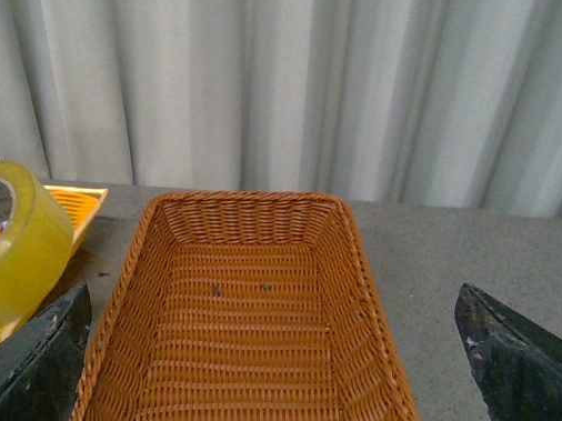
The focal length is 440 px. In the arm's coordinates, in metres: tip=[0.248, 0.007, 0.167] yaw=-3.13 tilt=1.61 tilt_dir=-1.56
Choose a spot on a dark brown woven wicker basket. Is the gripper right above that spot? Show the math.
Dark brown woven wicker basket: pixel (243, 342)
Where the gripper would land: below the image
Error right in the image: about 0.000 m
Error up in the image: about 0.223 m
Image right, in the arm's axes = (cos(yaw), sin(yaw)) = (cos(-3.13), sin(-3.13)) = (-1.000, -0.012)
Image up, in the arm's axes = (-sin(yaw), cos(yaw)) = (0.012, -1.000)
Move = error right * image right + error up * image up = 0.000 * (-1.000, -0.012) + 0.223 * (0.012, -1.000) = (0.003, -0.223) m
Goal = tip + move = (0.248, 0.007) + (0.003, -0.223) = (0.251, -0.216) m
Distance to move = sqrt(0.003^2 + (-0.223)^2) = 0.223 m
Lined up (within 0.02 m)? 0.223 >= 0.02, so no
